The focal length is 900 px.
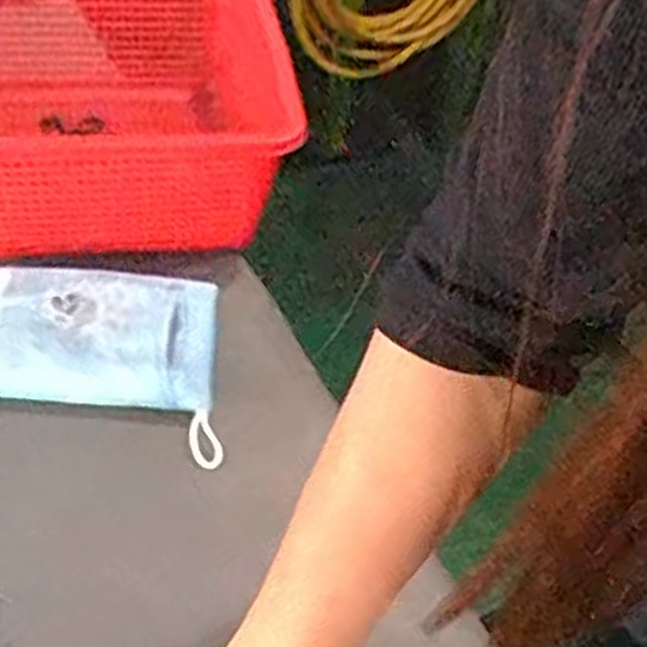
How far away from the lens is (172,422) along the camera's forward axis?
1.878 ft

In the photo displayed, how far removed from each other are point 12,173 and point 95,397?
0.524ft

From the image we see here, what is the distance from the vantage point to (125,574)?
0.498 metres

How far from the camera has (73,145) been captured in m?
0.596

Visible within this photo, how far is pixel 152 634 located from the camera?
0.473 metres

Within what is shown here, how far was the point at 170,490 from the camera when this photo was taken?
546 mm

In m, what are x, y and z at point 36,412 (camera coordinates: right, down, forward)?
(-0.185, 0.059, 0.567)

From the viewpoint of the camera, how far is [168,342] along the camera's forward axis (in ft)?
1.944

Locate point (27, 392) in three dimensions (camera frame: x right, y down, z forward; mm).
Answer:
(-191, 46, 567)

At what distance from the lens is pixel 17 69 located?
803 mm

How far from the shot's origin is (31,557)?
0.495 m

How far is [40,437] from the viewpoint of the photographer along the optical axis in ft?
1.824

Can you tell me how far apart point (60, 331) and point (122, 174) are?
0.115 meters

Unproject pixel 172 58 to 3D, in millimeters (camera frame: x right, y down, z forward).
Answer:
(-138, -233, 842)
